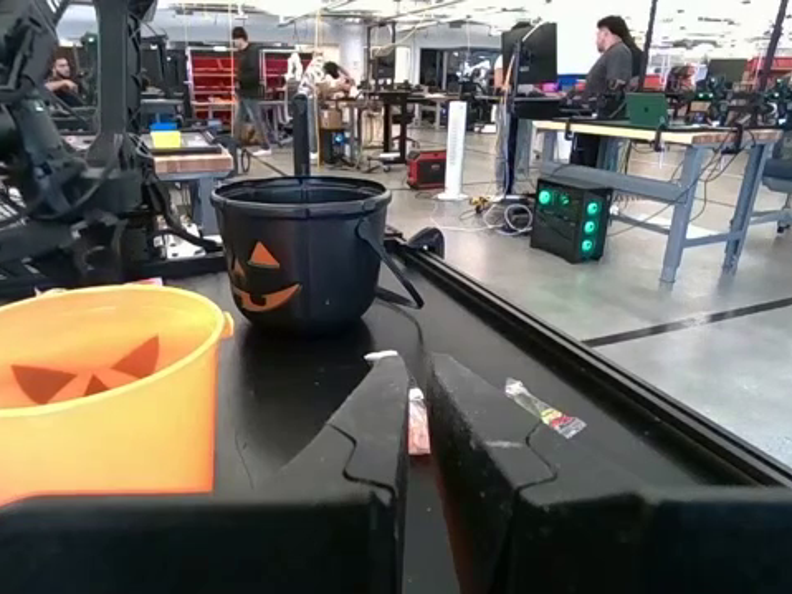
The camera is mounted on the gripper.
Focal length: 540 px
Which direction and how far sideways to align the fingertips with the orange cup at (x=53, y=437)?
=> 13.4 cm to the left
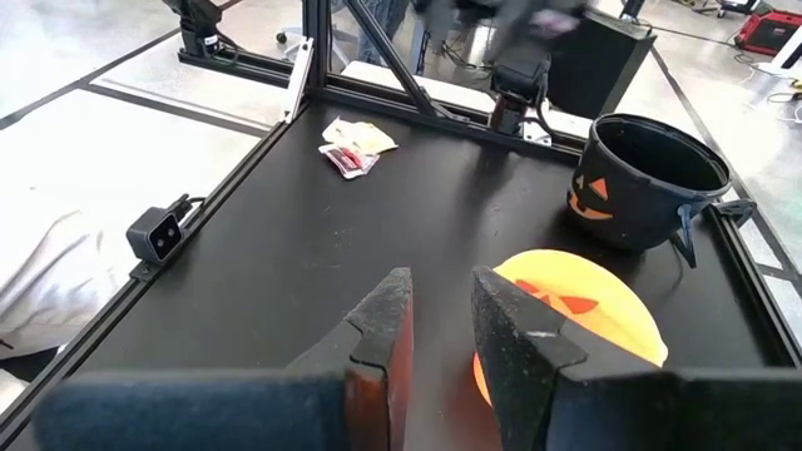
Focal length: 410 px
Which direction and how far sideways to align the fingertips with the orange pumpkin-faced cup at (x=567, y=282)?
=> 15.4 cm to the right
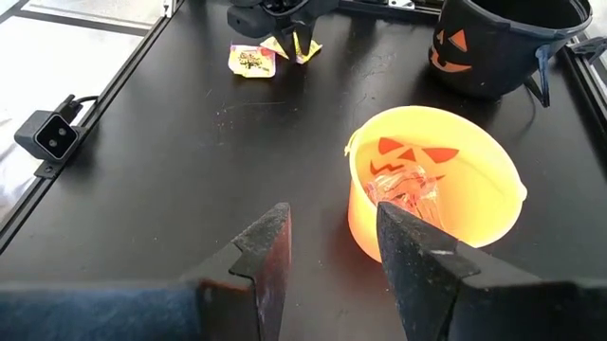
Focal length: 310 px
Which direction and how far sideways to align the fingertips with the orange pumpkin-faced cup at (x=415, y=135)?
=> 10.8 cm to the right
